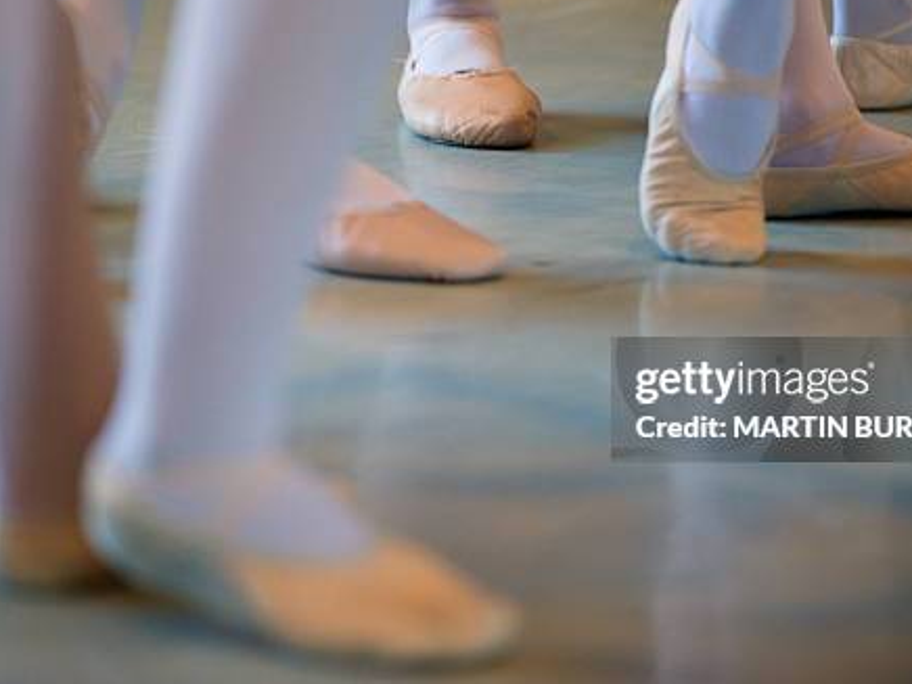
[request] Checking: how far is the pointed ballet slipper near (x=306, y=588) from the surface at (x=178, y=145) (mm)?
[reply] 234
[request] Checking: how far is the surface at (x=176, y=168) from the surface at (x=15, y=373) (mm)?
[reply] 193
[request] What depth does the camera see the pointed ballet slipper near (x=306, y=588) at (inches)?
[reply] 71.7
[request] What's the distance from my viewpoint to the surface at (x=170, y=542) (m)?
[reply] 1.830
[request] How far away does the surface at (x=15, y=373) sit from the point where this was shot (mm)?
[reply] 1929
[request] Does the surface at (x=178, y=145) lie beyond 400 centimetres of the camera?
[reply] no
